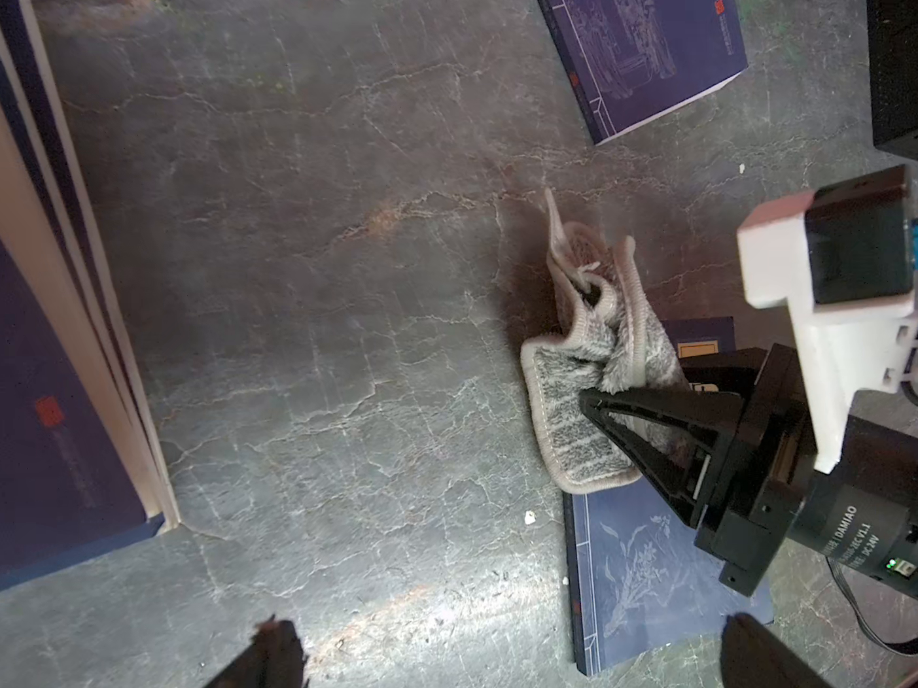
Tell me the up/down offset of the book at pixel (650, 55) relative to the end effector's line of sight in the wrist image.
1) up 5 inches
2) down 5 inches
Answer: 1
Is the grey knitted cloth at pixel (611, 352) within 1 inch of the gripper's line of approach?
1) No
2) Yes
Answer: 1
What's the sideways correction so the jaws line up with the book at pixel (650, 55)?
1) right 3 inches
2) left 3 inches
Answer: 1
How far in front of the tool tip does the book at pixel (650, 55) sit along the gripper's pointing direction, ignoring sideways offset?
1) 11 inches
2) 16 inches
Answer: 1
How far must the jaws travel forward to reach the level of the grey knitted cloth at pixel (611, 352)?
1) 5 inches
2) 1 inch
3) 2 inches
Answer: 1
